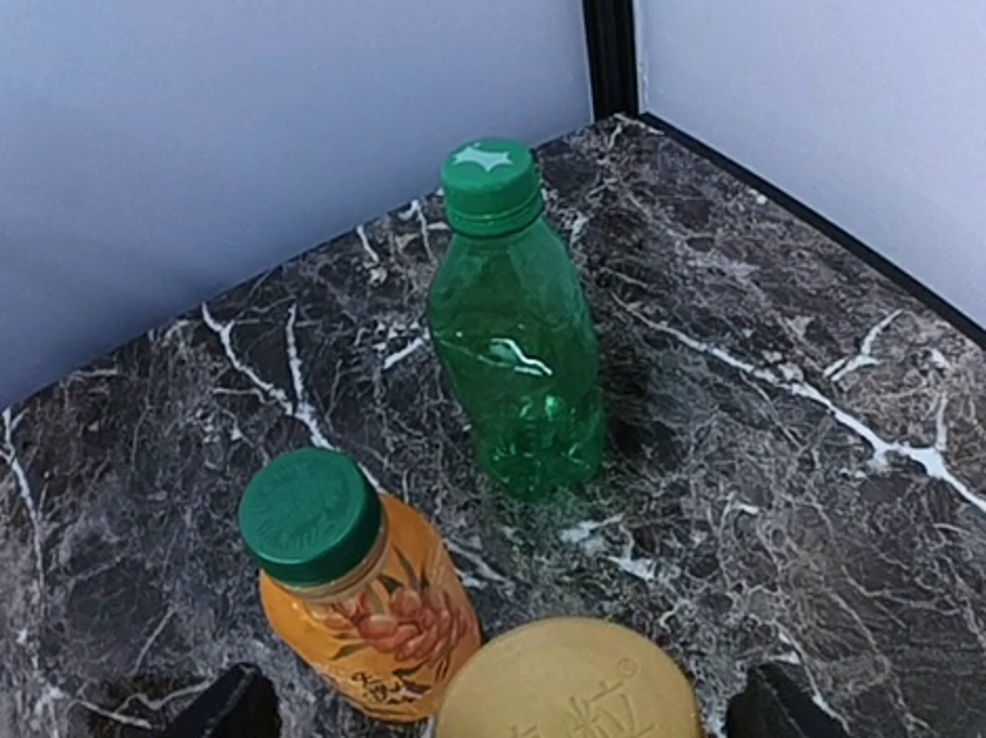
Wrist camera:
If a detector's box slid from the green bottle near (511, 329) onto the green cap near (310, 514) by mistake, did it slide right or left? Left.
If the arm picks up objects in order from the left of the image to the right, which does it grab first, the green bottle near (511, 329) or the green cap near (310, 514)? The green cap.
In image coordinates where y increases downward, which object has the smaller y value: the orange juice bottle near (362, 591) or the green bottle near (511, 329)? The green bottle.
